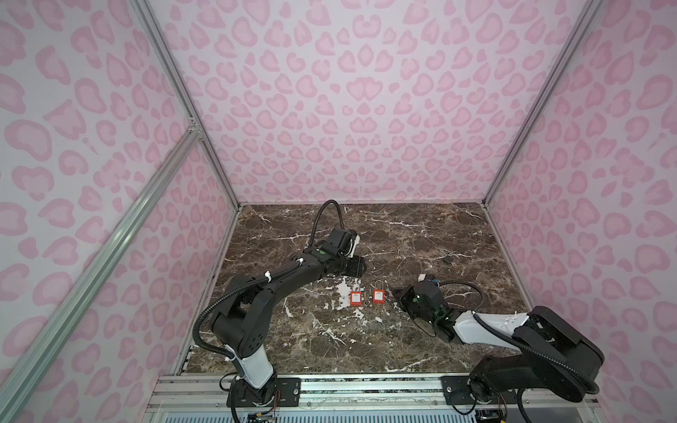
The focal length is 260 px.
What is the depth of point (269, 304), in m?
0.473
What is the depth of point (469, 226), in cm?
113.9
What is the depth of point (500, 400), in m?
0.729
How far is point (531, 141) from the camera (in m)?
0.976
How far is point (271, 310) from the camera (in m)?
0.487
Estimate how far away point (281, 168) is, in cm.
112.2
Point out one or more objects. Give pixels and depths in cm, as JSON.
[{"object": "aluminium base rail", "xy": [377, 393], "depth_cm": 75.9}]
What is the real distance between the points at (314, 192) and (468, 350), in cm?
85.9
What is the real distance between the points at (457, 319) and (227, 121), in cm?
98.4
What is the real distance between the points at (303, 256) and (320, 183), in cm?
60.6
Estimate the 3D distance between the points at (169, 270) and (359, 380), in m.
0.679
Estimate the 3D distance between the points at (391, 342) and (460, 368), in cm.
21.1
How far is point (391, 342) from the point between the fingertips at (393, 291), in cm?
16.2
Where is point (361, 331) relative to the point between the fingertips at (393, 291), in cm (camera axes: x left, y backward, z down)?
11.1, 4.4, 12.1
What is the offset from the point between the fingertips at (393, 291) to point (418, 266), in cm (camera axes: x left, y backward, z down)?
-11.4, -11.1, -6.8
